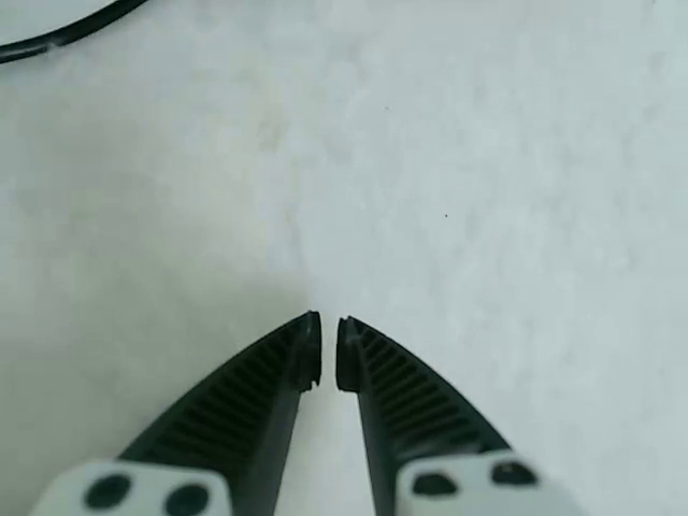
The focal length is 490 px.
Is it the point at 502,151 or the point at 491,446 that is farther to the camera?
the point at 502,151

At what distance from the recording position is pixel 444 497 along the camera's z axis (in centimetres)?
7.4

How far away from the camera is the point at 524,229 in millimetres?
162

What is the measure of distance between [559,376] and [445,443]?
3.19 inches

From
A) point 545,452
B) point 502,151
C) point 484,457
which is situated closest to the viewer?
point 484,457

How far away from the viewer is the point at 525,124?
171 millimetres

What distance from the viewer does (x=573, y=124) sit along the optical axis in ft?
0.56

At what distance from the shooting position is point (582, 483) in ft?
0.47

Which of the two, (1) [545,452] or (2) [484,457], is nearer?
(2) [484,457]

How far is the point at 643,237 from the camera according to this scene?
6.42 inches

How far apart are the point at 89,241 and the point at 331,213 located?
77mm

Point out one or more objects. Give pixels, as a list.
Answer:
- curved wire [66,33]

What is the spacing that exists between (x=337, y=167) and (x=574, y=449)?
0.11m

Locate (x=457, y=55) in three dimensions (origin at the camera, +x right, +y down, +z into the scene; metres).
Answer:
(0.043, -0.070, 0.175)

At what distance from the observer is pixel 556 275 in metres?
0.16

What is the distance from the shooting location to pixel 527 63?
175mm

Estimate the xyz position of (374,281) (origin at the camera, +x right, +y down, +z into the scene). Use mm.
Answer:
(12, 10, 156)

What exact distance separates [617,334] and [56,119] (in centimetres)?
19.4
